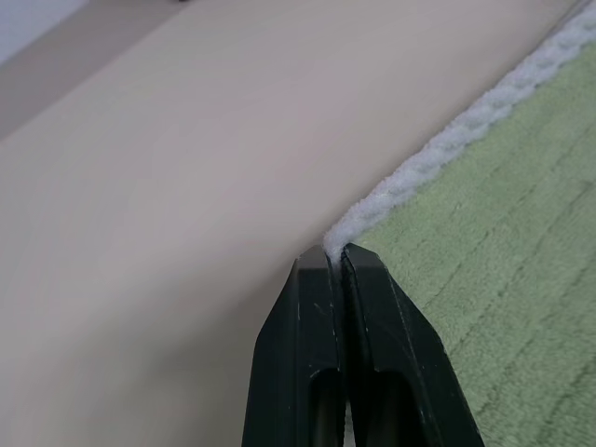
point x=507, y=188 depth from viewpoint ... 108 mm
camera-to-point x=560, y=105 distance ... 117 mm
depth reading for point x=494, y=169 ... 111 mm
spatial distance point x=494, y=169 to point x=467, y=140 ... 13 mm
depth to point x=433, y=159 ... 114 mm
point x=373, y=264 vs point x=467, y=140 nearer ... point x=373, y=264
